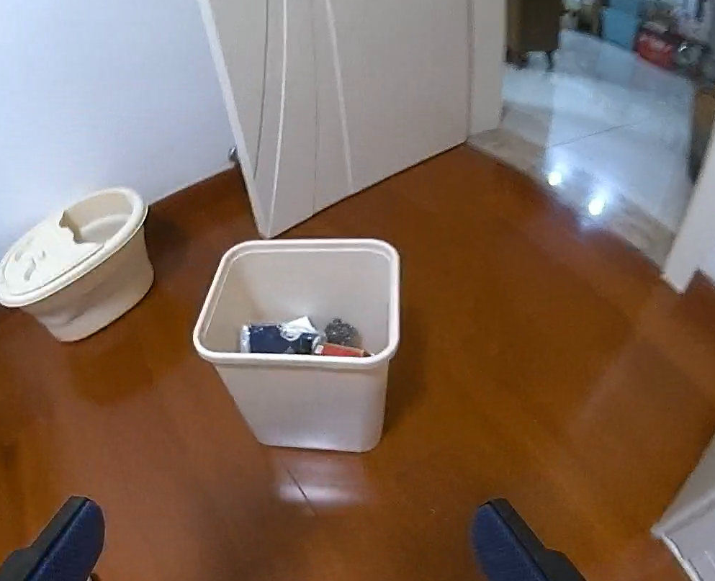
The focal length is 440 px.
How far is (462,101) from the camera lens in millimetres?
1238

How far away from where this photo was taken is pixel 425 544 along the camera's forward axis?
543 mm

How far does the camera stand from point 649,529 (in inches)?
20.81

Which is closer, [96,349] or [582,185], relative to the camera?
[96,349]

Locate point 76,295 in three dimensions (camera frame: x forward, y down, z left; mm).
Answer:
(737, -9, 534)

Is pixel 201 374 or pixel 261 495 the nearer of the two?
pixel 261 495

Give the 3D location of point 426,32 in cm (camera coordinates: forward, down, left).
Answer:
(99.4, -66.5, -19.7)

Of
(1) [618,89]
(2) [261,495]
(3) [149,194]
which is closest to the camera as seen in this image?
(2) [261,495]

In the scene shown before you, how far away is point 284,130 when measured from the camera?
2.940 ft

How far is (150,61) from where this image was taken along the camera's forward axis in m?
0.851

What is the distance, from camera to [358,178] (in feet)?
3.702

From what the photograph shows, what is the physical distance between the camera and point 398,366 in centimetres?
76.1

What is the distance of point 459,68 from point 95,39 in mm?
933

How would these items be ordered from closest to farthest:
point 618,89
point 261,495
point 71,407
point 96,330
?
point 261,495 → point 71,407 → point 96,330 → point 618,89

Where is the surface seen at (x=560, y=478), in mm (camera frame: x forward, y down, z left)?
(606, 275, -331)

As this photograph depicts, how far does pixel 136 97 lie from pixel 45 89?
218mm

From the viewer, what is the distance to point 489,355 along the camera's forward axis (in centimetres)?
77.3

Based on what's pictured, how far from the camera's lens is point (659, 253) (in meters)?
0.978

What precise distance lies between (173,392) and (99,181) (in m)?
0.576

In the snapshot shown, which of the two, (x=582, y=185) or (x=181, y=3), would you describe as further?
(x=582, y=185)

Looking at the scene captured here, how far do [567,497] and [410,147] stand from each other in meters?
0.946

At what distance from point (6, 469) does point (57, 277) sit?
1.291 feet

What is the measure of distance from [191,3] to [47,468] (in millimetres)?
1036
